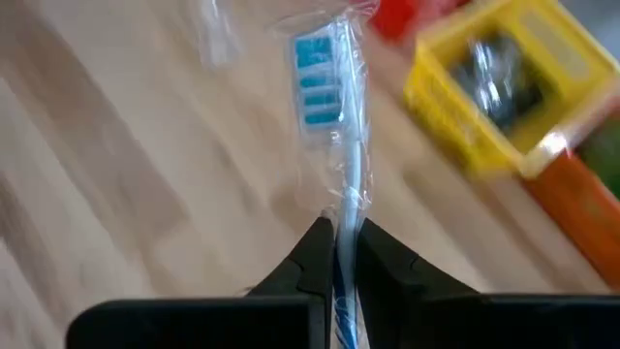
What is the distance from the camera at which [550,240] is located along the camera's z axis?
0.828ft

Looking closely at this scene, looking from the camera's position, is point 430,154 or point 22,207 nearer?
point 22,207

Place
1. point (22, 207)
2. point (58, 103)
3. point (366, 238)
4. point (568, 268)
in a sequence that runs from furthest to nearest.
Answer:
point (568, 268) → point (58, 103) → point (22, 207) → point (366, 238)

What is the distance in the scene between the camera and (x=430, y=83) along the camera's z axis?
0.23m

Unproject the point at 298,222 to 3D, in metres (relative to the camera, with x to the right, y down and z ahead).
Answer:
(-0.012, 0.033, 0.215)

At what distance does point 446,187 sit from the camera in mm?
249

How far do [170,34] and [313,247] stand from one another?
0.24 meters

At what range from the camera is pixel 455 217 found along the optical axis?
0.793 feet

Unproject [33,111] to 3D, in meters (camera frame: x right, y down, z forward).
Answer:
(-0.186, -0.041, 0.203)

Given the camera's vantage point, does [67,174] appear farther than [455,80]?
No

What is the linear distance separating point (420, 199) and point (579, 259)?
14.3 cm

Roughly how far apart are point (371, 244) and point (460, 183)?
200 millimetres

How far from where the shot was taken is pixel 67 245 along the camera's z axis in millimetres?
182

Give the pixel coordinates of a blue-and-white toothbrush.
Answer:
[329, 108]

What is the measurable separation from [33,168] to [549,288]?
0.37m

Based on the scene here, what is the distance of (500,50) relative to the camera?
0.928 feet

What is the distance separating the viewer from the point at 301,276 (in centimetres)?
6.4

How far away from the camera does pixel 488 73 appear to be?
0.901 ft
